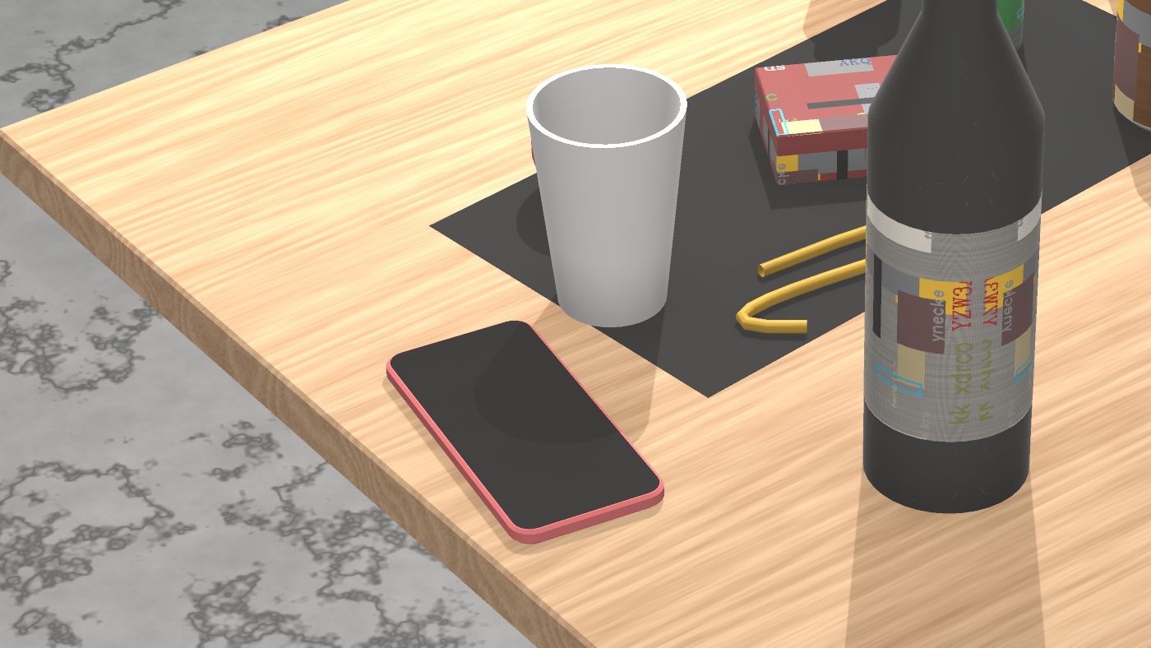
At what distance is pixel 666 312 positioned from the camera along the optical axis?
1857mm

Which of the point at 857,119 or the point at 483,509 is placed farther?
the point at 857,119

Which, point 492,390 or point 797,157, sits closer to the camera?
point 492,390

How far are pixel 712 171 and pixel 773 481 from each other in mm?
266

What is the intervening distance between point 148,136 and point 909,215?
0.525 metres

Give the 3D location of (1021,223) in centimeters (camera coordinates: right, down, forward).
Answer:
(19.2, -4.3, 164.4)

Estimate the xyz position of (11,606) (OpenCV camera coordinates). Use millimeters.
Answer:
(-398, 199, 2693)

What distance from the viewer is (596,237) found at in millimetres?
1813

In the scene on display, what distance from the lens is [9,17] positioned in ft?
11.097

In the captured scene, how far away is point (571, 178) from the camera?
1.794 metres

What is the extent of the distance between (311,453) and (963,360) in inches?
48.00

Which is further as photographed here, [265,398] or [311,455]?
[311,455]

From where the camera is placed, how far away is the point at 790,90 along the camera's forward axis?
1.967 metres

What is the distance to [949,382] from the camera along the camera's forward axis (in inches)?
66.06

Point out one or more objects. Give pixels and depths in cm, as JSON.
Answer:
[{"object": "box", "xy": [817, 117], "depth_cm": 194.5}]

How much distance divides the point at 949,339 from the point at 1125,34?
356 mm

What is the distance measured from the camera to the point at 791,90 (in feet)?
6.453

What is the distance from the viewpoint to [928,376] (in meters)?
1.678
